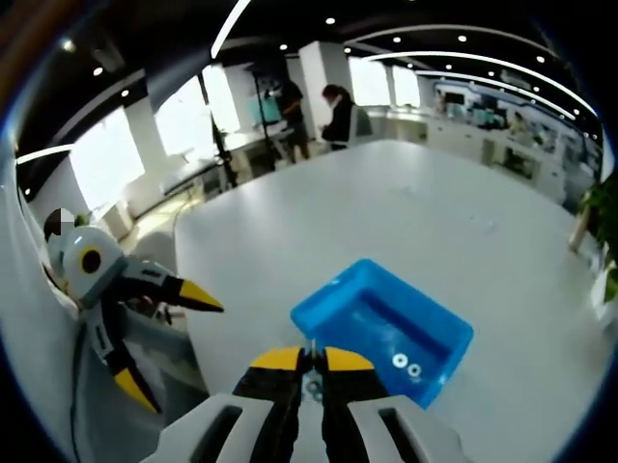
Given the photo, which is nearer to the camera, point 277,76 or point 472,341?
point 472,341

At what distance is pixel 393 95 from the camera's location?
153.48 inches

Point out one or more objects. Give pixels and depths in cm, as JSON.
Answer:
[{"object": "container", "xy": [382, 328], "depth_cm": 23.1}]

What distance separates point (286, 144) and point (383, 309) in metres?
2.418

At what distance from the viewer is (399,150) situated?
818 millimetres

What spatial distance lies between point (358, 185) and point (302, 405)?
1.776ft

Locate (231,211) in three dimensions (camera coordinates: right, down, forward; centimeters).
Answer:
(-23.6, -10.5, 56.6)

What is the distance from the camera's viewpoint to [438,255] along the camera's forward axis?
309 mm

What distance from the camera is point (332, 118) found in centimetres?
153.3

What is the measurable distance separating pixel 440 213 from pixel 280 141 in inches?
86.08

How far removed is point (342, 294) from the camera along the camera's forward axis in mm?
257

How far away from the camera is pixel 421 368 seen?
17.8 cm

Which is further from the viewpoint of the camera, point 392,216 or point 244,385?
point 392,216

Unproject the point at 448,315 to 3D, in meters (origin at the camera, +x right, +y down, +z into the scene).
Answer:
(0.146, 0.073, 0.174)

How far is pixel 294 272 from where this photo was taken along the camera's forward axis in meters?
0.336

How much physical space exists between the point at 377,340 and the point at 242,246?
32.0 centimetres

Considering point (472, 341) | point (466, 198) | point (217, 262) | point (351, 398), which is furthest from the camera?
point (466, 198)

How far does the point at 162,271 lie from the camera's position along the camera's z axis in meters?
0.175
